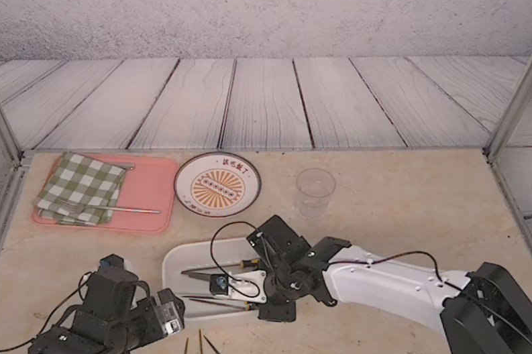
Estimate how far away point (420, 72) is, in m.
1.11
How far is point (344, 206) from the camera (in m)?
1.13
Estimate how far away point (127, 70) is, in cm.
109.6
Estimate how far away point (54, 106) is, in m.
1.17
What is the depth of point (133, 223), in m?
1.10
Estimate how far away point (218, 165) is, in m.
1.20
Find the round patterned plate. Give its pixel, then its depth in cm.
(215, 184), 116.9 cm
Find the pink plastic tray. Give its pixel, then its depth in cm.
(130, 192), 114.9 cm
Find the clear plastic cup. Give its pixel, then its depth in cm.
(314, 186), 110.7 cm
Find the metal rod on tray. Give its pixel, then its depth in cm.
(115, 208), 112.0 cm
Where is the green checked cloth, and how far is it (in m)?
(78, 189), 1.145 m
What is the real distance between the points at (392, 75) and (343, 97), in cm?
11.6
